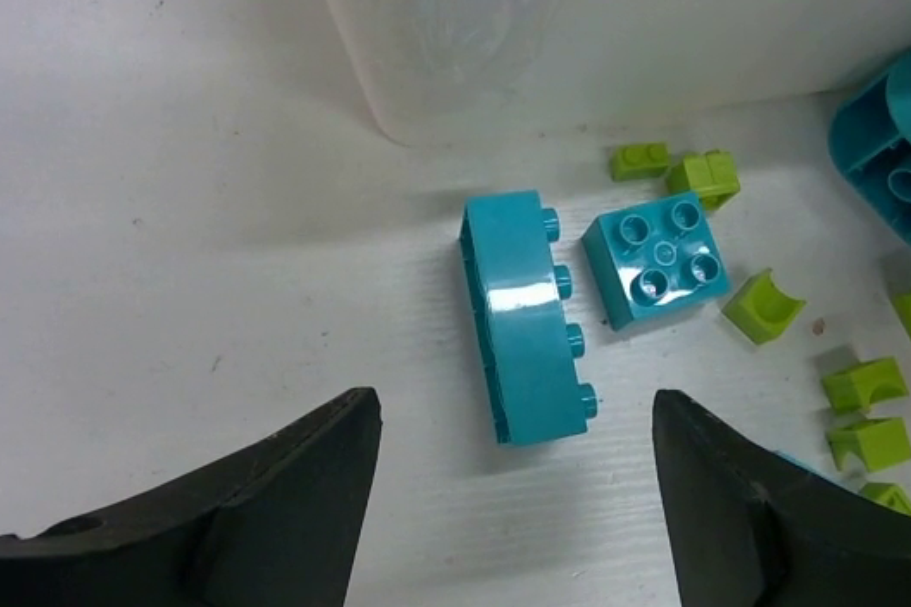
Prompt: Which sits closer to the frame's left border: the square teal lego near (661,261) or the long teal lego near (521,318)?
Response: The long teal lego.

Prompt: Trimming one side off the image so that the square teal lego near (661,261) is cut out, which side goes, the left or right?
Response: Right.

